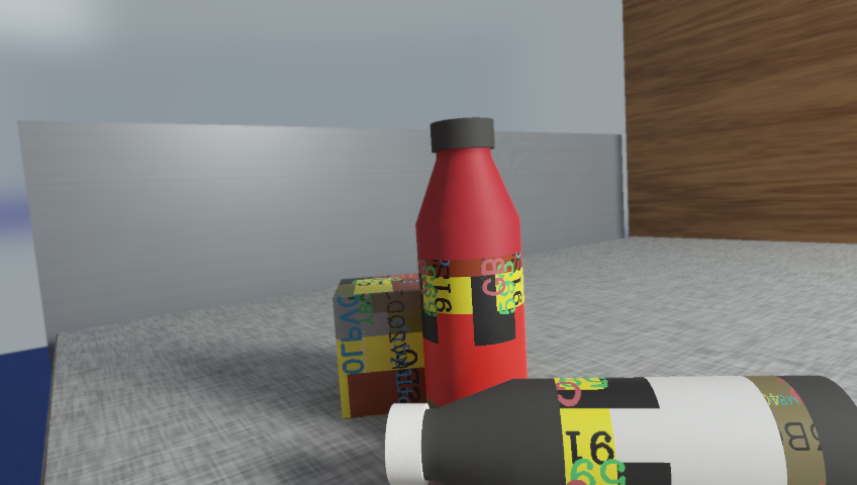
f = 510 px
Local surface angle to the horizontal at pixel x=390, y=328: 90 deg
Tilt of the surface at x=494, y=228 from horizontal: 90 deg
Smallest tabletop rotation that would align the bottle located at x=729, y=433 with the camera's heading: 82 deg
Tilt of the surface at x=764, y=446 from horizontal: 62 deg
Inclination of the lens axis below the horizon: 5 deg
